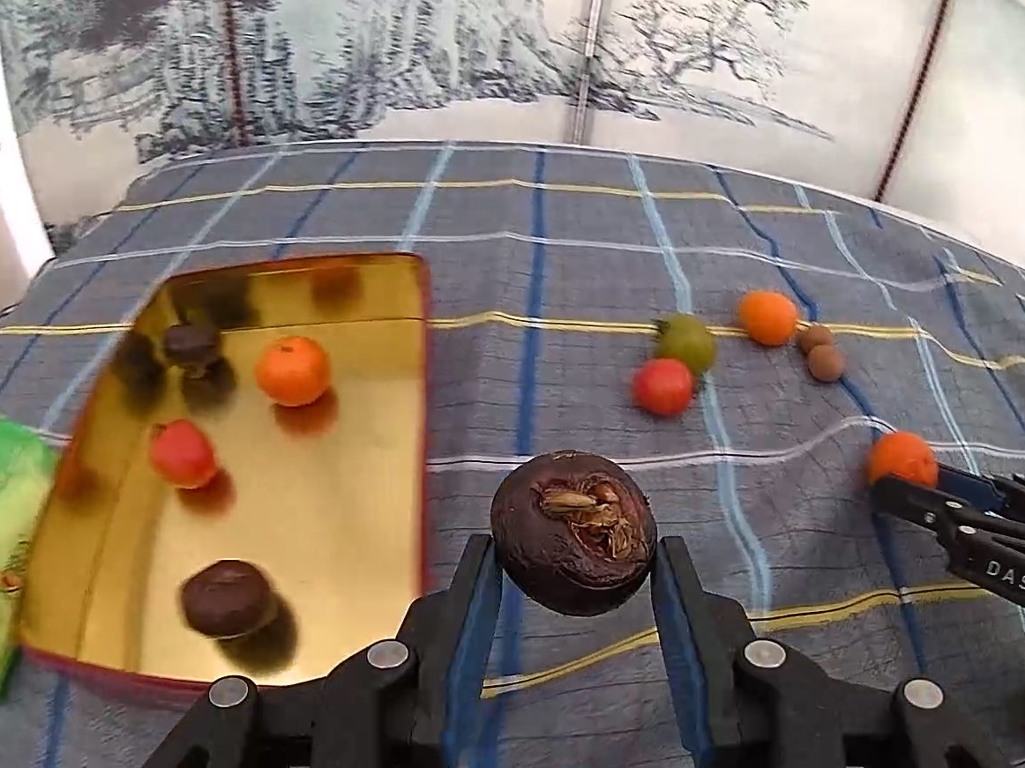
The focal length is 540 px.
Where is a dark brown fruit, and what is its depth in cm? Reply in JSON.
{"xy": [572, 533], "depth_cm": 10.8}
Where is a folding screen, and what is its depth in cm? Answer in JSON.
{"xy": [670, 17], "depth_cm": 57.2}
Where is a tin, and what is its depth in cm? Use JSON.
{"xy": [351, 484], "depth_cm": 24.0}
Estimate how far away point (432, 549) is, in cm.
22.3
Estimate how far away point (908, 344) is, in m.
0.371
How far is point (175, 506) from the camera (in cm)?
21.2
